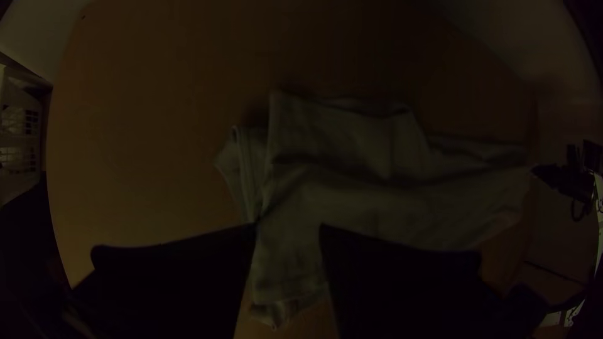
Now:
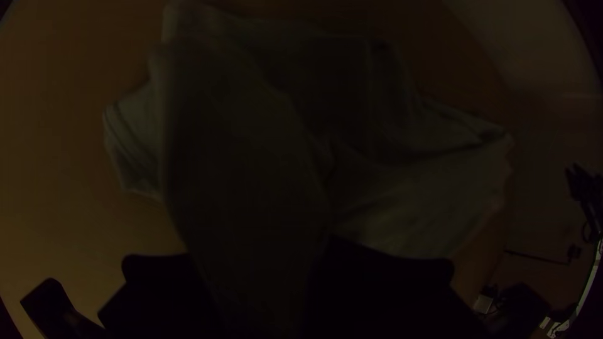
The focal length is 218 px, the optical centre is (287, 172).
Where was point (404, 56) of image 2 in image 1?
[383, 108]
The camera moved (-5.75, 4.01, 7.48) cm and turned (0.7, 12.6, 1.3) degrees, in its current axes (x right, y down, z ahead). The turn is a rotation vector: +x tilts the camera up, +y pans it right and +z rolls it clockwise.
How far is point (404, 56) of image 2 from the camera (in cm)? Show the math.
In image 1: (383, 108)
Lens distortion: too large to triangulate
Estimated depth ≈ 16.5 cm
